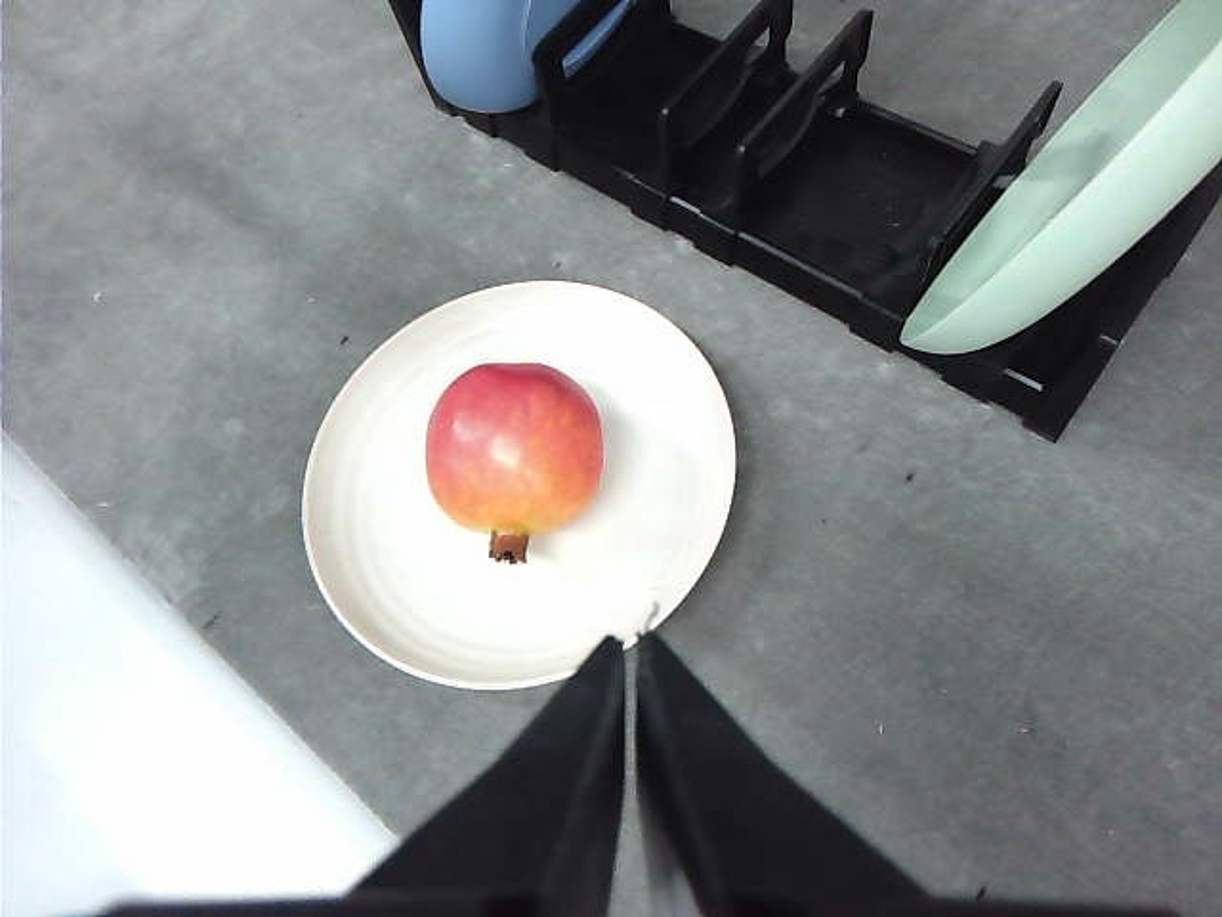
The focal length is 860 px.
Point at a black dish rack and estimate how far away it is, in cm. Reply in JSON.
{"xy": [808, 186], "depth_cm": 46.0}
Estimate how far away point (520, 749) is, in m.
0.09
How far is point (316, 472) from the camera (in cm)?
40.9
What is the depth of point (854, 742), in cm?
34.7
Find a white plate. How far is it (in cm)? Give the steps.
Pixel: (409, 581)
Endpoints: (320, 588), (714, 378)
Apparent size = sqrt((714 - 320)^2 + (588 - 378)^2) = 446 px
True size ≈ 20.1 cm
Distance from the camera = focal length * true size / apparent size = 860 * 20.1 / 446 = 38.8 cm
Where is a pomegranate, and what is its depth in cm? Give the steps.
Pixel: (516, 430)
Endpoints: (449, 385), (577, 513)
Apparent size = sqrt((577 - 449)^2 + (513 - 385)^2) = 181 px
True size ≈ 7.9 cm
Distance from the camera = focal length * true size / apparent size = 860 * 7.9 / 181 = 37.5 cm
